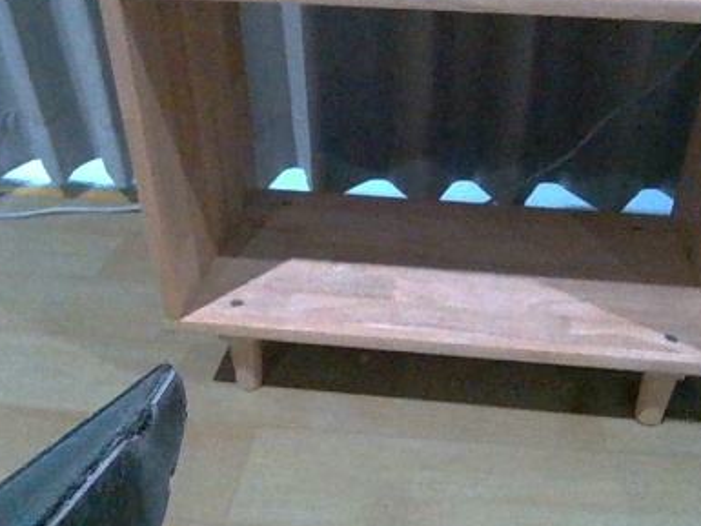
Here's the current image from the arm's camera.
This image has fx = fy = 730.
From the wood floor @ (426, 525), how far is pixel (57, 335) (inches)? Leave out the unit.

22.5

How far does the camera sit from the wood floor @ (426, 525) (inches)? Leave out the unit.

28.0

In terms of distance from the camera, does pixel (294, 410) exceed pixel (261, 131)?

no

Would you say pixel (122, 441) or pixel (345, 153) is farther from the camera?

pixel (345, 153)

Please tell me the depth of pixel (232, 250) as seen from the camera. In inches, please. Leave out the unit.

34.6

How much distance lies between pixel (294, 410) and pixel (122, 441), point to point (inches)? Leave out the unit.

30.9

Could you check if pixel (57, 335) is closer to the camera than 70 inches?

yes

